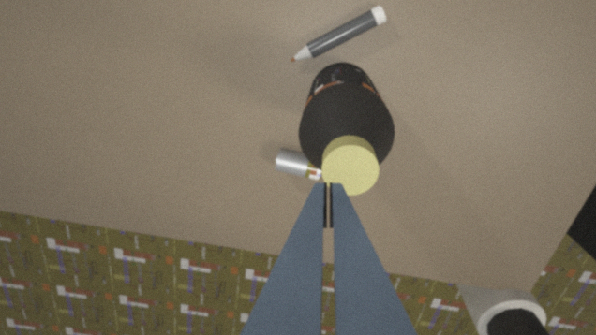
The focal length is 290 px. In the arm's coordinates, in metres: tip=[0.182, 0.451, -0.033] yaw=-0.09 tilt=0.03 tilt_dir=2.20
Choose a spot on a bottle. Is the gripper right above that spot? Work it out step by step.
Bottle: pixel (346, 123)
Spot straight below the gripper: (328, 164)
Gap right in the picture ≈ 0.010 m
Gap up in the picture ≈ 0.014 m
Picture right, in the arm's axes = (cos(yaw), sin(yaw)) = (cos(-0.09), sin(-0.09)) = (0.996, -0.090)
Picture up, in the arm's axes = (-sin(yaw), cos(yaw)) = (0.090, 0.996)
Move = gap right · picture right + gap up · picture up = 0.010 · (0.996, -0.090) + 0.014 · (0.090, 0.996) = (0.011, 0.013) m
Target = tip + move = (0.182, 0.451) + (0.011, 0.013) = (0.193, 0.464) m
Distance to move = √(0.011² + 0.013²) = 0.017 m
Lined up (within 0.02 m)? 0.017 < 0.02, so yes
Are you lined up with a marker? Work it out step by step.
Marker: pixel (342, 34)
Spot straight below the gripper: (328, 164)
Gap right in the picture ≈ 0.011 m
Gap up in the picture ≈ 0.056 m
Picture right, in the arm's axes = (cos(yaw), sin(yaw)) = (cos(-0.09), sin(-0.09)) = (0.996, -0.090)
Picture up, in the arm's axes = (-sin(yaw), cos(yaw)) = (0.090, 0.996)
Move = gap right · picture right + gap up · picture up = 0.011 · (0.996, -0.090) + 0.056 · (0.090, 0.996) = (0.016, 0.055) m
Target = tip + move = (0.182, 0.451) + (0.016, 0.055) = (0.198, 0.506) m
Distance to move = √(0.016² + 0.055²) = 0.057 m
Lined up (within 0.02 m)? 0.057 ≥ 0.02, so no
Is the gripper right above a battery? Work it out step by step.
Battery: pixel (296, 164)
Spot straight below the gripper: (328, 164)
Gap right in the picture ≈ -0.035 m
Gap up in the picture ≈ -0.072 m
Picture right, in the arm's axes = (cos(yaw), sin(yaw)) = (cos(-0.09), sin(-0.09)) = (0.996, -0.090)
Picture up, in the arm's axes = (-sin(yaw), cos(yaw)) = (0.090, 0.996)
Move = gap right · picture right + gap up · picture up = -0.035 · (0.996, -0.090) + (-0.072) · (0.090, 0.996) = (-0.041, -0.069) m
Target = tip + move = (0.182, 0.451) + (-0.041, -0.069) = (0.141, 0.382) m
Distance to move = √((-0.041)² + (-0.069)²) = 0.080 m
Lined up (within 0.02 m)? 0.080 ≥ 0.02, so no
